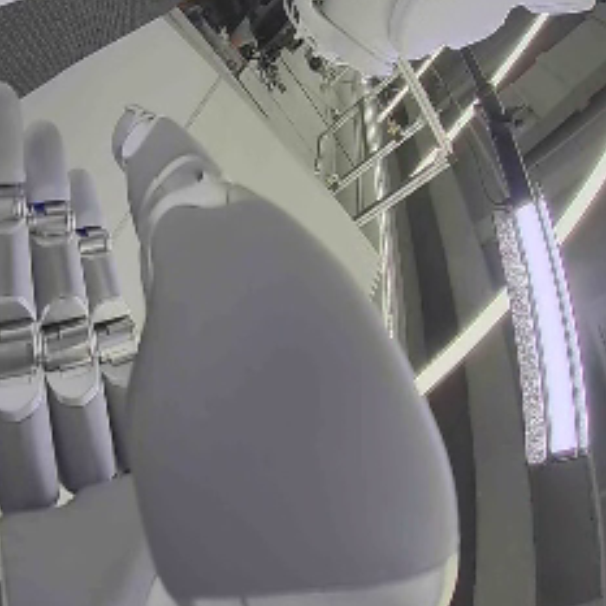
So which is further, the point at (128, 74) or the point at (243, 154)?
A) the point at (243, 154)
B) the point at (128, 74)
A
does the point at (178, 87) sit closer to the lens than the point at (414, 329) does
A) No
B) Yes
B
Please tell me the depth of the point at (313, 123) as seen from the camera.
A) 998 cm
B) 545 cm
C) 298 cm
C
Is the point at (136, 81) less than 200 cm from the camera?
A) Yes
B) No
A
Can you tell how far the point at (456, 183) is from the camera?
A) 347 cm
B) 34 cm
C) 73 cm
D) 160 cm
A
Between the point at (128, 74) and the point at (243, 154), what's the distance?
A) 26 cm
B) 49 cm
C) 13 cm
B
